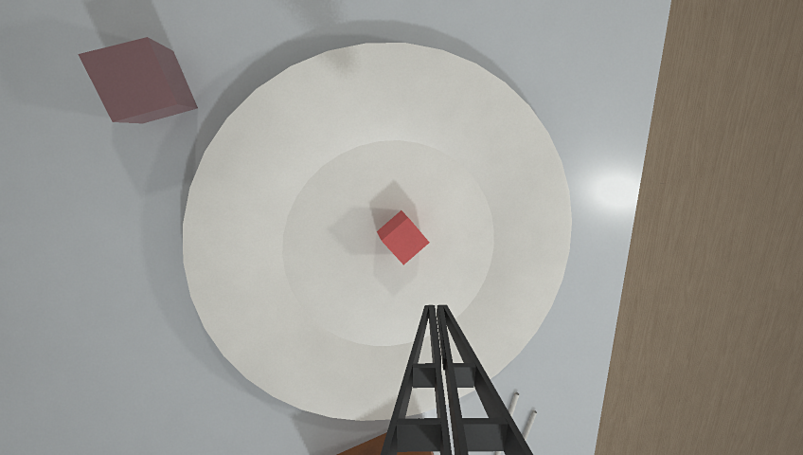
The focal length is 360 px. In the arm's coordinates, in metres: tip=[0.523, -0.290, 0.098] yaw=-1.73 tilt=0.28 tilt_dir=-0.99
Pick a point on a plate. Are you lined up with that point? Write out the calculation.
Plate: at (326, 206)
Spot straight below the gripper: (392, 241)
Gap right in the image: about -0.038 m
Gap up in the image: about 0.019 m
Image right, in the arm's axes = (cos(yaw), sin(yaw)) = (cos(-1.73), sin(-1.73)) = (-0.159, -0.987)
Image up, in the arm's axes = (-sin(yaw), cos(yaw)) = (0.987, -0.159)
Move = gap right * image right + gap up * image up = -0.038 * (-0.159, -0.987) + 0.019 * (0.987, -0.159) = (0.025, 0.034) m
New position = tip + move = (0.523, -0.290) + (0.025, 0.034) = (0.548, -0.256) m
Distance to move = sqrt(0.025^2 + 0.034^2) = 0.042 m
Lined up (within 0.02 m)? 0.042 >= 0.02, so no
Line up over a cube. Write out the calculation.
Cube: at (402, 237)
Spot straight below the gripper: (392, 241)
Gap right in the image: about 0.006 m
Gap up in the image: about 0.003 m
Image right, in the arm's axes = (cos(yaw), sin(yaw)) = (cos(-1.73), sin(-1.73)) = (-0.159, -0.987)
Image up, in the arm's axes = (-sin(yaw), cos(yaw)) = (0.987, -0.159)
Move = gap right * image right + gap up * image up = 0.006 * (-0.159, -0.987) + 0.003 * (0.987, -0.159) = (0.002, -0.006) m
New position = tip + move = (0.523, -0.290) + (0.002, -0.006) = (0.525, -0.296) m
Distance to move = sqrt(0.002^2 + (-0.006)^2) = 0.006 m
Lined up before moving (within 0.02 m)? 0.006 < 0.02, so yes
